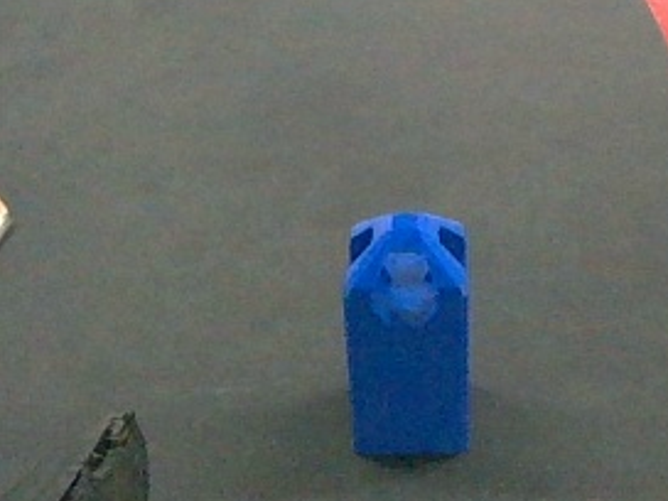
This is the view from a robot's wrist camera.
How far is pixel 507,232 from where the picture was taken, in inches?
21.6
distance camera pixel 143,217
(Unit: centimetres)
58.4
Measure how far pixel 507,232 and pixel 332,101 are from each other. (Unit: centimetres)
22.2
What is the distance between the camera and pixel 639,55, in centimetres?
77.5
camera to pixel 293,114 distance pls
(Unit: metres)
0.706
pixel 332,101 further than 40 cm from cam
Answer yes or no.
yes
